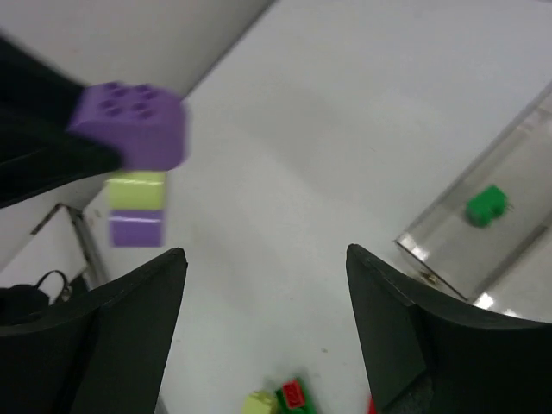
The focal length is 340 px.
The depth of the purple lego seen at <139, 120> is 0.182 metres.
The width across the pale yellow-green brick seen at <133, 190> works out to 0.033 metres.
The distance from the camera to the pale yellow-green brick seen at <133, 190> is 0.201 metres.
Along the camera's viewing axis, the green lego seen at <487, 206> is 0.319 metres out.
